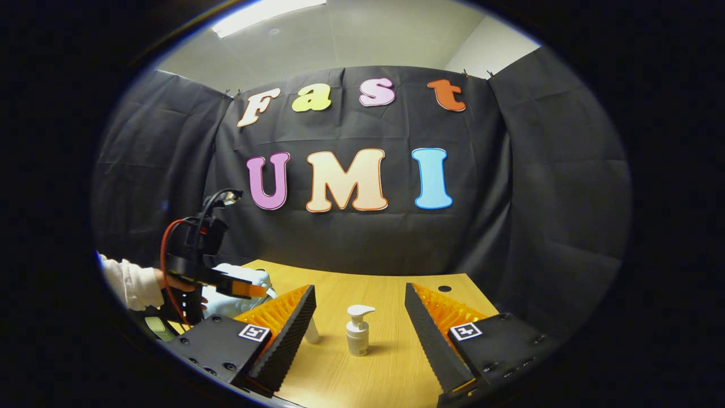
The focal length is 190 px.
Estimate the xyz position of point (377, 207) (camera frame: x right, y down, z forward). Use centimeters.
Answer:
(6.1, -1.0, 76.2)

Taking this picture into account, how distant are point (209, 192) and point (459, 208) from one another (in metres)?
1.37

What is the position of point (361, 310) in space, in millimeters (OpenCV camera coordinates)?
(-3, 211, 283)

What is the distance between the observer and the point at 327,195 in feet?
2.58

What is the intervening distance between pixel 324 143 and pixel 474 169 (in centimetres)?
74.1

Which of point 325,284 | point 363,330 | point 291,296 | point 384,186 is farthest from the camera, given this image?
point 384,186

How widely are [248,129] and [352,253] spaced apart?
102.5 cm

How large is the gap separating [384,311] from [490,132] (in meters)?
1.05

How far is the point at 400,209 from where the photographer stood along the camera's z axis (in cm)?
75.0

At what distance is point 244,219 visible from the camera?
2.701ft

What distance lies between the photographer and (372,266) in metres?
0.78

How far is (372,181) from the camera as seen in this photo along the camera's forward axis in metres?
0.78

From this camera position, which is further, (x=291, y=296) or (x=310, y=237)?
(x=310, y=237)

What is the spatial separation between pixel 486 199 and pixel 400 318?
2.264ft

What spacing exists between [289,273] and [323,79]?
1.34 m

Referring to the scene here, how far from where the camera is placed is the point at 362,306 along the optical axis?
0.983 ft

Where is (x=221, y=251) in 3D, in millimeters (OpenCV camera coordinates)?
(-889, 305, 851)

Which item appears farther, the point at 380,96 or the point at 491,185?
the point at 380,96

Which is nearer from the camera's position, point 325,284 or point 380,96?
point 325,284

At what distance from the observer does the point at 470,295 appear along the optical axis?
1.689 feet

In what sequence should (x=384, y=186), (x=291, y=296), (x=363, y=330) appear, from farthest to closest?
(x=384, y=186) → (x=363, y=330) → (x=291, y=296)

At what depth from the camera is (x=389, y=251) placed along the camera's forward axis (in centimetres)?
76.1

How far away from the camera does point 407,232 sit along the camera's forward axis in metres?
0.74
